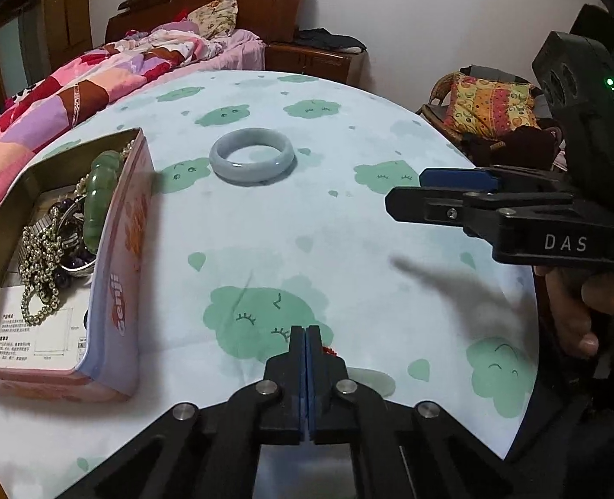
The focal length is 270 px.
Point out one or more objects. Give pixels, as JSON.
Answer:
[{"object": "pale pendant", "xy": [374, 381]}]

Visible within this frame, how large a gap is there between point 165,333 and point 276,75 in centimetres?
41.1

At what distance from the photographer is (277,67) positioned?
1327 mm

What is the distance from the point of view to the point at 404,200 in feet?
0.423

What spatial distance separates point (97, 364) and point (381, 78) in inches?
77.72

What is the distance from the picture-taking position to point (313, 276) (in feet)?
0.505

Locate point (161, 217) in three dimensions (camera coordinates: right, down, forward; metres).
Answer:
(-0.105, -0.025, 0.172)

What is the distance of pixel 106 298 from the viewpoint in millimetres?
90

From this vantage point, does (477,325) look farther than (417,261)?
No

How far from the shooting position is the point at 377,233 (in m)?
0.178

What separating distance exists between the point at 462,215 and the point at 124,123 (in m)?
0.371

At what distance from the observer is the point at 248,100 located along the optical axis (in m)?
0.297

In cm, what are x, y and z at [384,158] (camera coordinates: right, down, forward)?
(7.4, -8.7, 23.7)

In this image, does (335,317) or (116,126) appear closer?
(335,317)

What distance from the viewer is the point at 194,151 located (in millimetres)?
225

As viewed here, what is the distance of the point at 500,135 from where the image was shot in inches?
28.33

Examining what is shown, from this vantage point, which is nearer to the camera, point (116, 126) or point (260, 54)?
point (116, 126)

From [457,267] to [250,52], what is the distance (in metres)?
1.555
